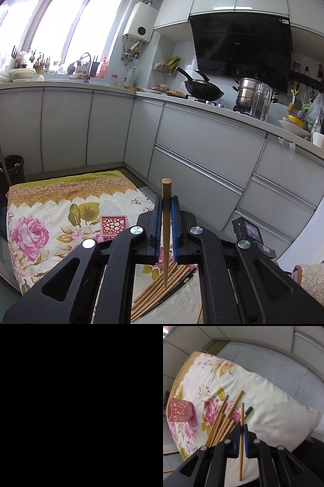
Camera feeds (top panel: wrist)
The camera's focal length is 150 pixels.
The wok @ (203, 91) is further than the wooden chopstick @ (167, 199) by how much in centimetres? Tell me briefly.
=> Close to 93 cm.
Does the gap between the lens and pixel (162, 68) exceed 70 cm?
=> Yes
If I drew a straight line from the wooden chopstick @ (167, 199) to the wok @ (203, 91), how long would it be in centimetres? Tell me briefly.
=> About 113 cm apart.
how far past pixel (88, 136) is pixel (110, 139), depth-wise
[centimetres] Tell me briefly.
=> 17 cm.
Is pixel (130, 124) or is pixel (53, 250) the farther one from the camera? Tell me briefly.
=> I'd go with pixel (130, 124).
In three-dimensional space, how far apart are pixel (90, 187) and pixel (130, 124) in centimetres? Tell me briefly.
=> Approximately 88 cm.
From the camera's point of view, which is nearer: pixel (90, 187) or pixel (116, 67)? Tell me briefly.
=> Should be pixel (90, 187).
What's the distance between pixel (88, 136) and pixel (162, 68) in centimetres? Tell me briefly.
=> My estimate is 109 cm.
